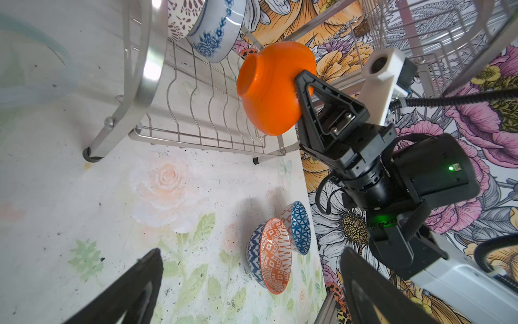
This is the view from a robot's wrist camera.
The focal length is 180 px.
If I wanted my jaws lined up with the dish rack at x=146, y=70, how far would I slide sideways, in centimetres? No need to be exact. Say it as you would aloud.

Six centimetres left.

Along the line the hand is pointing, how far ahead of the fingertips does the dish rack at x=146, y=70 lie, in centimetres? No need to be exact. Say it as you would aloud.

Six centimetres.

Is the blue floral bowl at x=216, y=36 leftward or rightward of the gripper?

Left.

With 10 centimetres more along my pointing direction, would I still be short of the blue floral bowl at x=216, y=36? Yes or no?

Yes.

